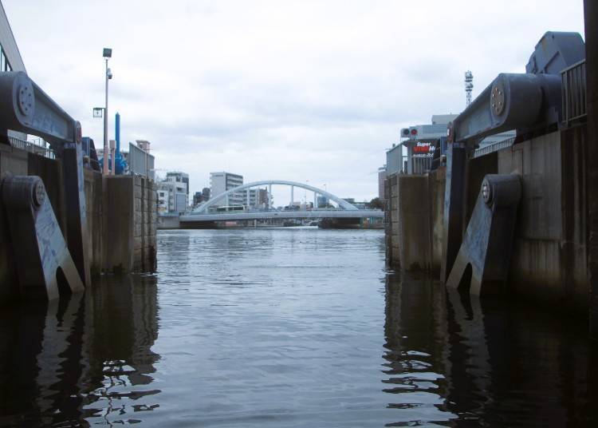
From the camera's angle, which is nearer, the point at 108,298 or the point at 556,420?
the point at 556,420

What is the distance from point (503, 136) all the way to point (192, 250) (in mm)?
27987

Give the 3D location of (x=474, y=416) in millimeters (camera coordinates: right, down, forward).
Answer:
(2070, 2391, 6871)

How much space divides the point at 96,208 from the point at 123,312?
35.8ft

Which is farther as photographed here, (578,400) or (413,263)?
(413,263)

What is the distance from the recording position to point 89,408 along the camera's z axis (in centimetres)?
717

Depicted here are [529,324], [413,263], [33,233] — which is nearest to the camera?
[529,324]

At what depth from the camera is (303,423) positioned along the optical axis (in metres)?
6.62

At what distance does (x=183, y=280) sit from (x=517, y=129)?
14.0m

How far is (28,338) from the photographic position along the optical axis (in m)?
11.4

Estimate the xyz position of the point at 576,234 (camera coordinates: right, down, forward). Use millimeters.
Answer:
(5796, 424, 12117)

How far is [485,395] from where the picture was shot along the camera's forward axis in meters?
7.63

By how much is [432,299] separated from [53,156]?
14.9 meters

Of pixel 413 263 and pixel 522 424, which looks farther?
pixel 413 263

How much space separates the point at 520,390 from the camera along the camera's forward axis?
25.7 feet

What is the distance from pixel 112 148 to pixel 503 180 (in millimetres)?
23083

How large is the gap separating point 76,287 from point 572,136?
49.6 ft

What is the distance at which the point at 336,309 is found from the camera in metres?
15.5

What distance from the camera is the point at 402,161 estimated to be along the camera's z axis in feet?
98.5

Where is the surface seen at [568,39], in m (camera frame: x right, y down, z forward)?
(7.72, -5.00, 16.66)

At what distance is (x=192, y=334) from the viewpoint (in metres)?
11.9

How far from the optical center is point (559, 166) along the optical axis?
13.1m

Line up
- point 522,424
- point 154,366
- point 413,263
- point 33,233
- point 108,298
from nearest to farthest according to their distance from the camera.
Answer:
point 522,424
point 154,366
point 33,233
point 108,298
point 413,263
